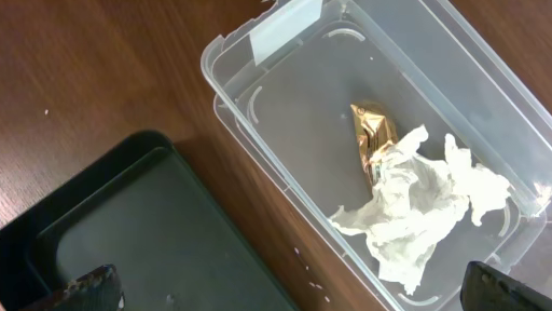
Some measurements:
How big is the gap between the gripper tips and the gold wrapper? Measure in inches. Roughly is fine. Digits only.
10
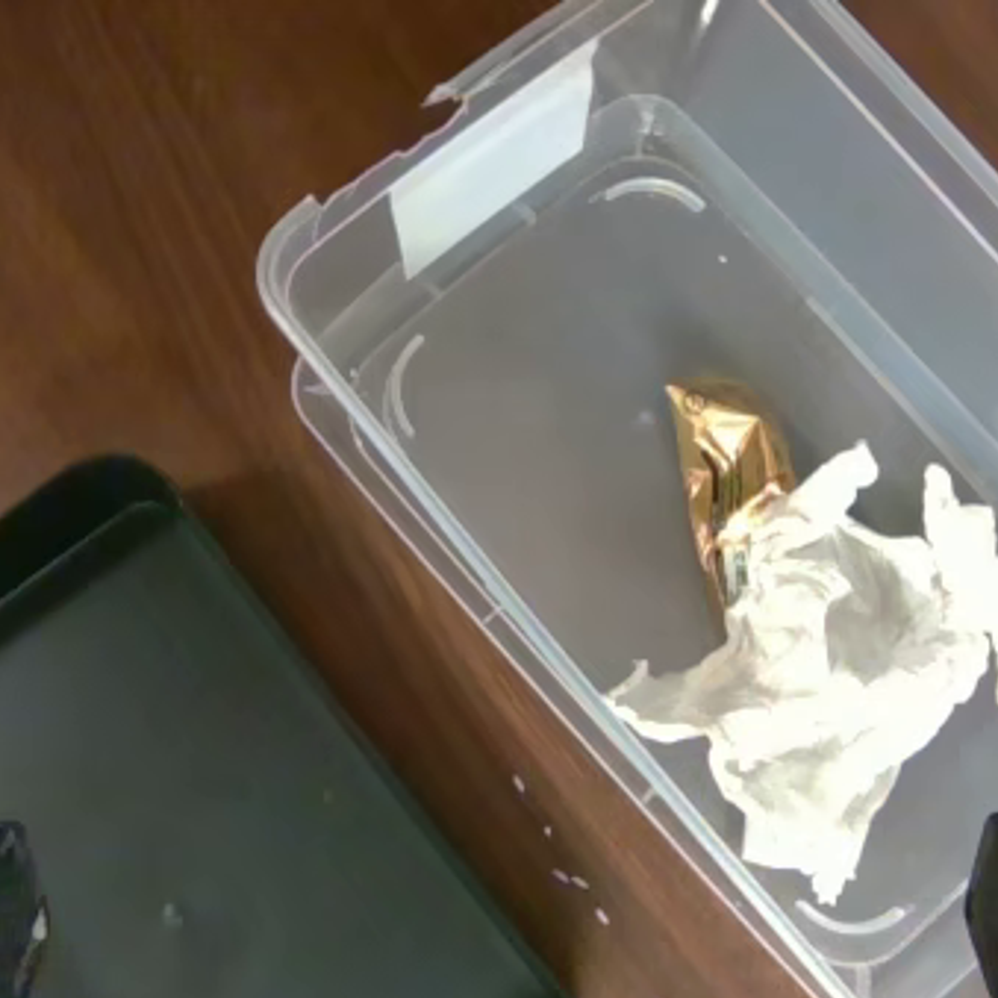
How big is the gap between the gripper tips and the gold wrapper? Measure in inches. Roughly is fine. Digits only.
10
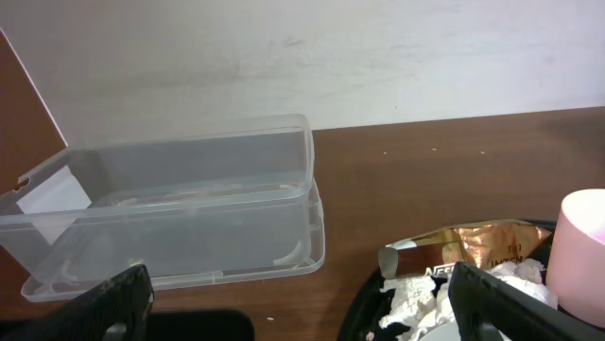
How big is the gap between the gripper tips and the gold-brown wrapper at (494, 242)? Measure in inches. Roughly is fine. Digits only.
9
